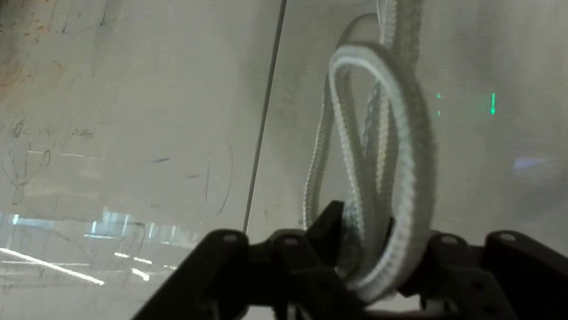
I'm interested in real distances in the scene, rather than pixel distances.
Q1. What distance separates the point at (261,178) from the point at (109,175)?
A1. It's about 221 millimetres.

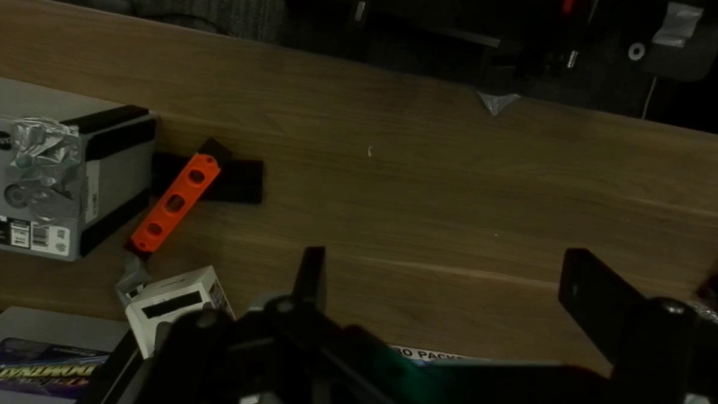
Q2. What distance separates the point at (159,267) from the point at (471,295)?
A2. It's about 515 millimetres.

